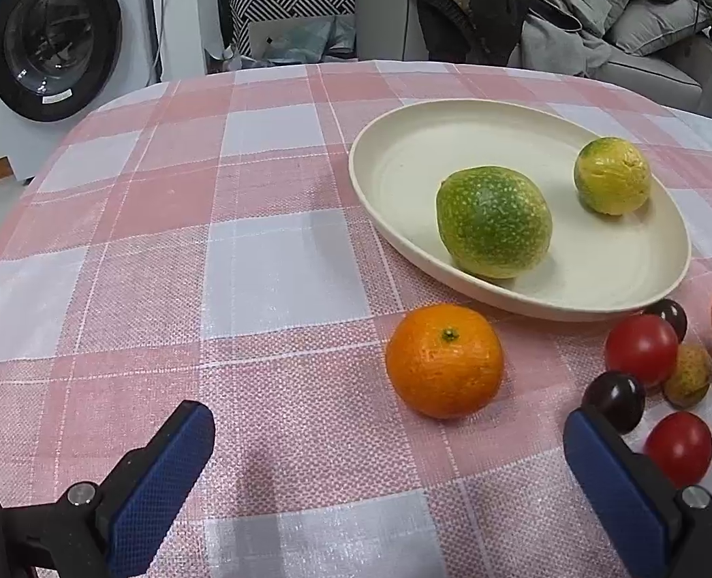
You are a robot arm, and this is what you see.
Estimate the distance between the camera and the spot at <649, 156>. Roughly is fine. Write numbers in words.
twenty-nine centimetres

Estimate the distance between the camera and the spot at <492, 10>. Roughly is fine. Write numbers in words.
seventy-two centimetres

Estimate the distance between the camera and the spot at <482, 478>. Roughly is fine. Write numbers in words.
thirteen centimetres

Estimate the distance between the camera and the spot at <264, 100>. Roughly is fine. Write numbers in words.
thirty-two centimetres

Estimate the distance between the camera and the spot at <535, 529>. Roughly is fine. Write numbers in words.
eleven centimetres

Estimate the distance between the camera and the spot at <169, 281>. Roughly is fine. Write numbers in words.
eighteen centimetres

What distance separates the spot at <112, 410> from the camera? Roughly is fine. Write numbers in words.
fourteen centimetres

